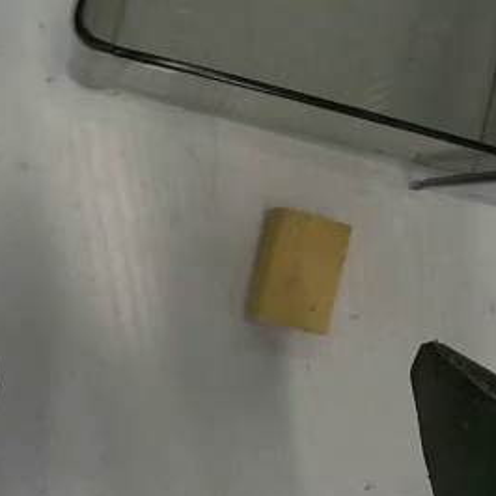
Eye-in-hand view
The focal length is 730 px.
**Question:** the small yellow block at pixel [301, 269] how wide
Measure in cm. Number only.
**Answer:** 2.5

